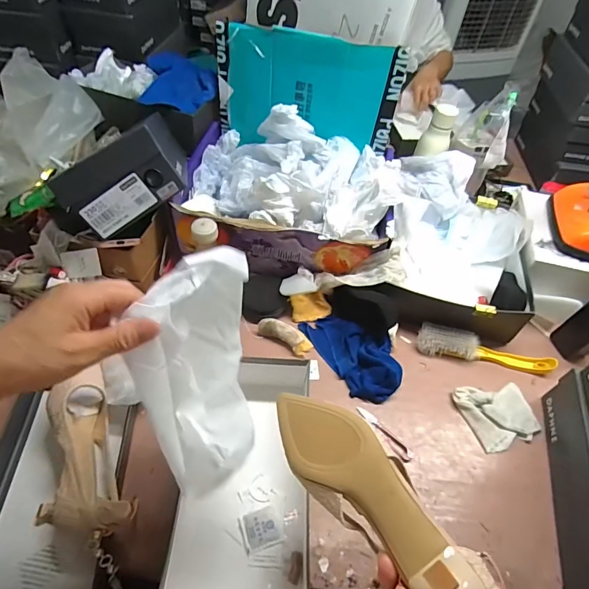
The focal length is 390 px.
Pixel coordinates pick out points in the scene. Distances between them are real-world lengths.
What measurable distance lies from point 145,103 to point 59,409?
0.601m

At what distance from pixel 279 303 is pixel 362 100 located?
0.425 meters

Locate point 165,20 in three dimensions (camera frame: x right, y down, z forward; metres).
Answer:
(-0.337, -0.716, 1.023)

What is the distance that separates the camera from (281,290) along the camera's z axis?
0.704 meters

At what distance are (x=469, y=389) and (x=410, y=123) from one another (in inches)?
34.63

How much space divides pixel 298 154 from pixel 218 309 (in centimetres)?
39.0

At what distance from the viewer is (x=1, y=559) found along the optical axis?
47.4cm

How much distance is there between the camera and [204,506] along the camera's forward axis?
1.695 feet

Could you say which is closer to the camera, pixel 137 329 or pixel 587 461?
pixel 137 329

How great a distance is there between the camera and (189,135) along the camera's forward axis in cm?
80.5

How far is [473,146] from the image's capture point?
32.17 inches

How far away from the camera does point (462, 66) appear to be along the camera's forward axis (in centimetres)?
211.9

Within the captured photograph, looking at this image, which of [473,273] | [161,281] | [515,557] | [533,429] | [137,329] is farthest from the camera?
[473,273]

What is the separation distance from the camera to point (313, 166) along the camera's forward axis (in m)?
0.764

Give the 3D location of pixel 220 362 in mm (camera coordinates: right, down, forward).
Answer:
(-83, 76, 438)

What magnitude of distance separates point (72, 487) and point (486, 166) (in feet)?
3.052

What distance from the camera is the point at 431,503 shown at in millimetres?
546

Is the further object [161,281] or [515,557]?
[515,557]

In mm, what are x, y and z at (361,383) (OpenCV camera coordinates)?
(108, 144, 635)

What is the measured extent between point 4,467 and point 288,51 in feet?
2.652

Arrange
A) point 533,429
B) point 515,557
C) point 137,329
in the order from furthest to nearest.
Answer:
point 533,429
point 515,557
point 137,329

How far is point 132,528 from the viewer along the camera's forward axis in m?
0.501

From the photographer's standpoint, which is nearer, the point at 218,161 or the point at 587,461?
the point at 587,461
